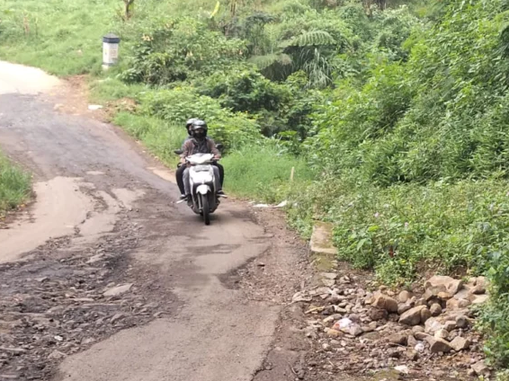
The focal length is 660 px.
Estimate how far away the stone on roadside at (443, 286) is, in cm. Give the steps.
Opposite edges: (425, 285), (460, 285)
Actual span ≈ 25.0 cm
Apparent span = 460 − 425 = 35 px
Depth = focal length × actual span ÷ apparent span = 660 × 25.0 ÷ 35 = 471.4 cm
